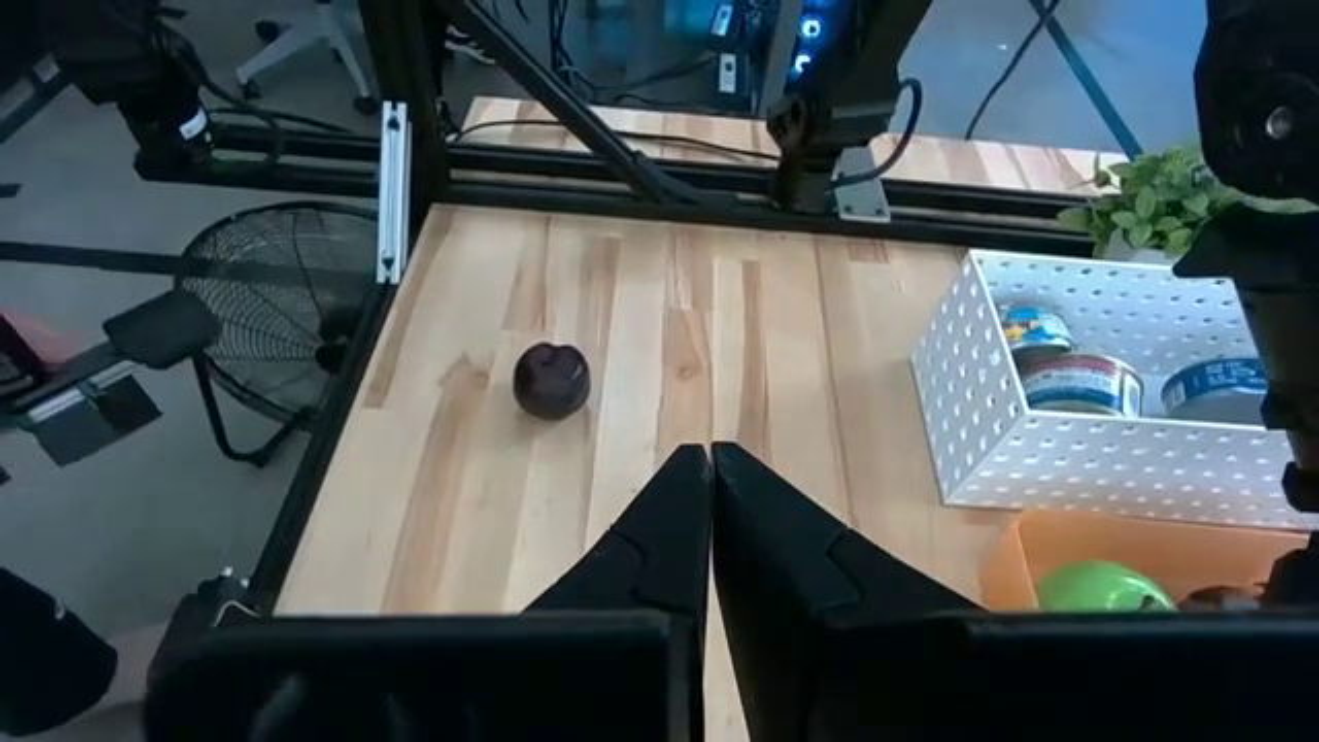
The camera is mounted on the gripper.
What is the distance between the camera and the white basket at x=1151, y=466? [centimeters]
I'd say 43.0cm.
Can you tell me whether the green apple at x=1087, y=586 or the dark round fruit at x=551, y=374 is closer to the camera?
That's the green apple.
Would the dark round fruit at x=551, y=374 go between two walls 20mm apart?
no
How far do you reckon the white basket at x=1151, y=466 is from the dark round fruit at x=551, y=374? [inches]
Approximately 15.8in.
